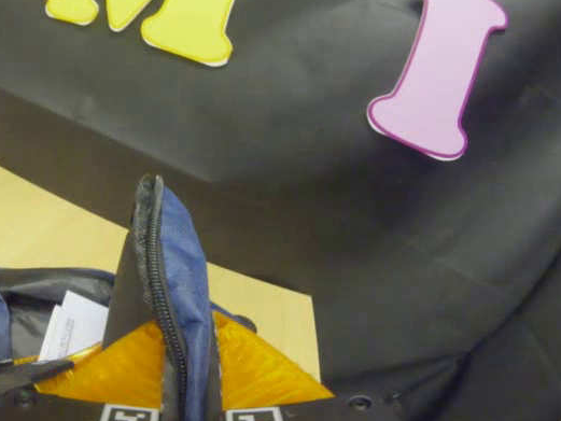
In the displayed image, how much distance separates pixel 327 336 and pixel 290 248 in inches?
9.51

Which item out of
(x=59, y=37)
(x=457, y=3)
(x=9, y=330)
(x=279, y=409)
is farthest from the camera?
(x=59, y=37)

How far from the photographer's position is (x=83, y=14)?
0.44 m

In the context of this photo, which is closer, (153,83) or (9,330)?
(9,330)

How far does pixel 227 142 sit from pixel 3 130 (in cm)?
46.4

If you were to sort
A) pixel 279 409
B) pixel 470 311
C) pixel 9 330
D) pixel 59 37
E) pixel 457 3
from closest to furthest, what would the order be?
pixel 279 409, pixel 9 330, pixel 457 3, pixel 59 37, pixel 470 311

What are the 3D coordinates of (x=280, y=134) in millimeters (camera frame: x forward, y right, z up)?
(509, 3, 126)

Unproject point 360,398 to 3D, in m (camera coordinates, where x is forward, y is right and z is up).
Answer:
(0.081, 0.025, -0.057)

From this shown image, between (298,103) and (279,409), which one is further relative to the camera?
(298,103)

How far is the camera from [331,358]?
69.4 centimetres

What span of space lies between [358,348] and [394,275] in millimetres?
205

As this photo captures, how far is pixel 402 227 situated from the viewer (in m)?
0.56

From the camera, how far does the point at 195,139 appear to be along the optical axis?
52.0 cm

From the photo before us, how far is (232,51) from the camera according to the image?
0.47 m

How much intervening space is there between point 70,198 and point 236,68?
1.365 ft

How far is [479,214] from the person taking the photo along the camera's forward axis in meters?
0.53

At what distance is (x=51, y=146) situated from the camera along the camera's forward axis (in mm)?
535

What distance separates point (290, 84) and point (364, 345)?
566 mm

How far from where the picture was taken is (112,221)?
608mm

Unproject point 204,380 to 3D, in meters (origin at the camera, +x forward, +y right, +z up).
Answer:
(0.098, -0.020, -0.061)

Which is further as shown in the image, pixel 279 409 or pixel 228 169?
pixel 228 169

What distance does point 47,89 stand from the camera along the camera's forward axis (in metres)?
0.49

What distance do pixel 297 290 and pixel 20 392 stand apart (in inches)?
24.44
